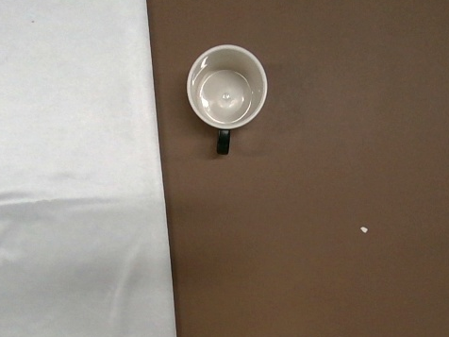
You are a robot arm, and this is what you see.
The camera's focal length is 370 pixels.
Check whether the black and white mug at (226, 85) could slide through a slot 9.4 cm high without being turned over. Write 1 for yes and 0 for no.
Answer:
1
